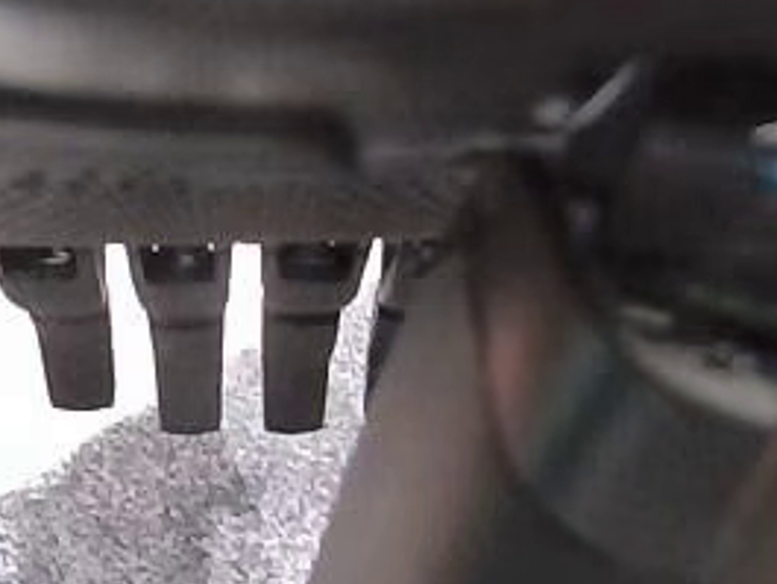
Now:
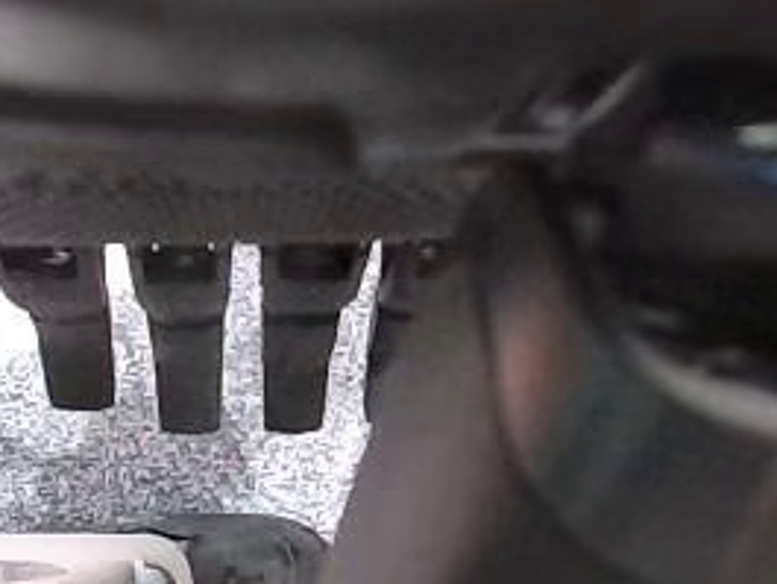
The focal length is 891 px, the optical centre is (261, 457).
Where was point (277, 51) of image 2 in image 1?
on the gripper
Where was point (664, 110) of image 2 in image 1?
on the gripper
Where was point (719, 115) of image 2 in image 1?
on the gripper
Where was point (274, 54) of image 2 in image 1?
on the gripper
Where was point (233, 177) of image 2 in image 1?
on the gripper
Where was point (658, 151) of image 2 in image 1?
on the gripper
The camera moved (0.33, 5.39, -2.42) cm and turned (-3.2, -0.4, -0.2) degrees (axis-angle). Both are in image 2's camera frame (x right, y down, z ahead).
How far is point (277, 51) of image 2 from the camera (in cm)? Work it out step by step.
In image 1: it moves with the camera, so can't triangulate
Depth by eye ≈ 5.1 cm
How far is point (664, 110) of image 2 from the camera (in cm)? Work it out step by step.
In image 1: it moves with the camera, so can't triangulate
Depth by eye ≈ 4.9 cm
